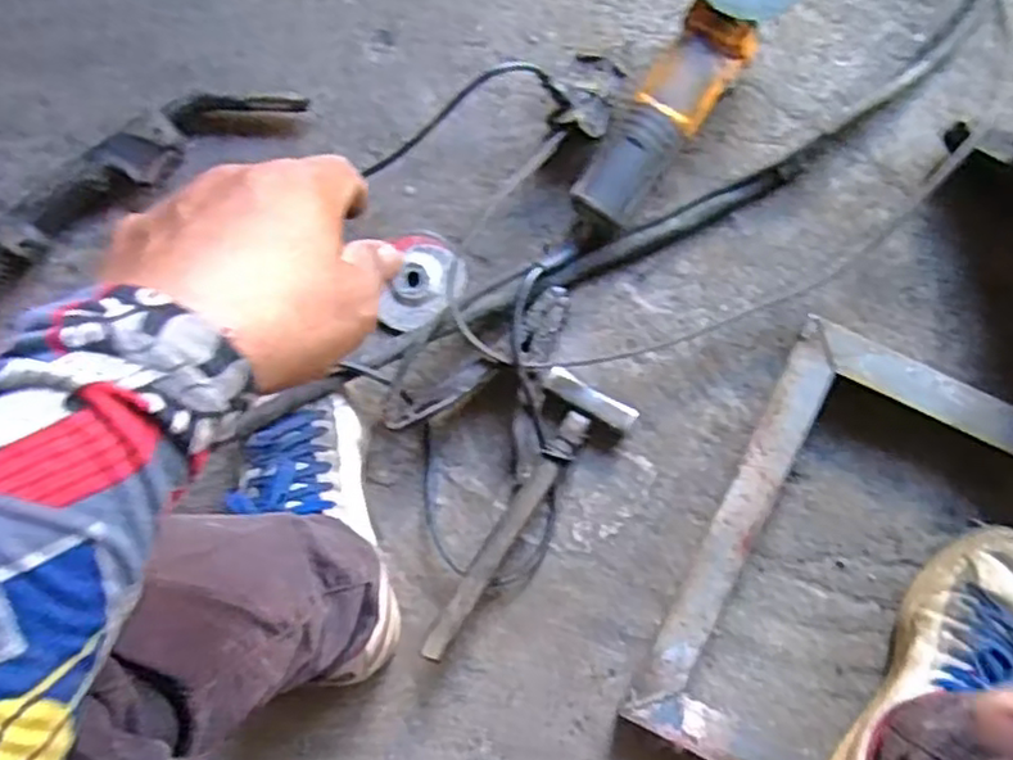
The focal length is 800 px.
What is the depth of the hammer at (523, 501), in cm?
67.0
